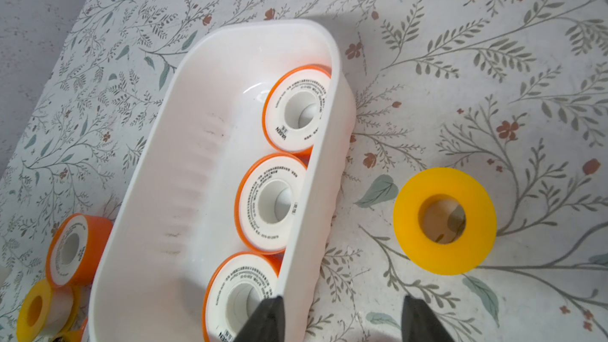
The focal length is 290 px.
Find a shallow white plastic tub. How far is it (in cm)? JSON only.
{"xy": [173, 238], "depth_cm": 25.9}
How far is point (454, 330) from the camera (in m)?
0.174
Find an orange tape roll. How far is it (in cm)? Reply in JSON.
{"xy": [79, 239], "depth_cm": 31.3}
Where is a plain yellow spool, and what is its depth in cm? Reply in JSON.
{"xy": [437, 184], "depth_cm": 17.6}
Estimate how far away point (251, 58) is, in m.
0.259
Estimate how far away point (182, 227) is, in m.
0.264
